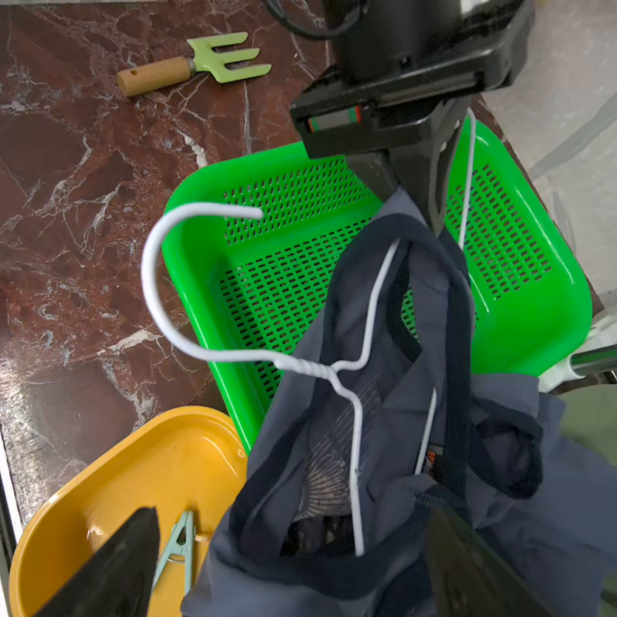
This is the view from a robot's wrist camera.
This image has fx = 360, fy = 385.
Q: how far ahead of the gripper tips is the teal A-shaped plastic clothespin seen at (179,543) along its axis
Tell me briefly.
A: Roughly 11.8 cm ahead of the tips.
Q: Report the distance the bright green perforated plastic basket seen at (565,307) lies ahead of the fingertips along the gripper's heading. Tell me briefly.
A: About 26.7 cm along the axis.
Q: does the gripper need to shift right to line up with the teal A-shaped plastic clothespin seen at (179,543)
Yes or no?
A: No.
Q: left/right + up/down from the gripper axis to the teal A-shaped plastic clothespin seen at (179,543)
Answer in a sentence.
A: Move the gripper 9.1 cm to the left and 19.0 cm down.
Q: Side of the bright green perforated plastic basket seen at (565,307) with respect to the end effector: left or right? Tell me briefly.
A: My answer: right.
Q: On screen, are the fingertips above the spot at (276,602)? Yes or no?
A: Yes.
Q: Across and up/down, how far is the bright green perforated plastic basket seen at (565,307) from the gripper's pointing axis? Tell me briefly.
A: It's 27.5 cm to the right and 6.3 cm down.
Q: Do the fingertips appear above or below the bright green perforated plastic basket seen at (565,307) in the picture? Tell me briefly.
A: In the picture, the fingertips are below the bright green perforated plastic basket seen at (565,307).
